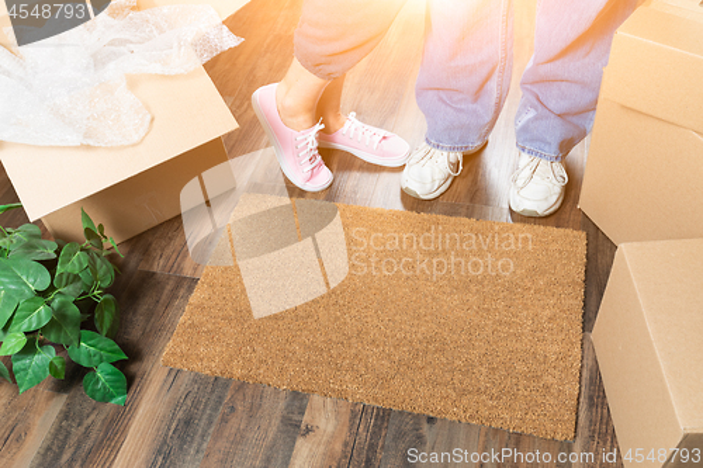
Depth estimate for the white sneaker at <537, 186>, please. Answer in a sentence.
=> The white sneaker at <537, 186> appears at a camera distance of 1.38 m.
Camera-to-pink sneaker at <291, 144> range? Answer in a sentence.
=> The pink sneaker at <291, 144> lies at roughly 1.48 m from the camera.
Tell me the distance from the camera to the spot at pixel <539, 179>. Answer in a sentence.
=> From the viewpoint of this photo, the spot at pixel <539, 179> is 1.39 m away.
Can you tell how far the green leaf at <94, 350> is from the camera? Answer in a sentence.
=> Relative to the camera, the green leaf at <94, 350> sits at a depth of 1.18 m.
From where the camera sits, does the spot at pixel <224, 266> lie nearer than the spot at pixel <682, 70>? True or false?
=> False.
Seen from the camera, which is farther off, the blank door mat at <394, 312> or the spot at pixel <508, 148>? Answer in a sentence.
=> Between the blank door mat at <394, 312> and the spot at pixel <508, 148>, the more distant from the lens is the spot at pixel <508, 148>.
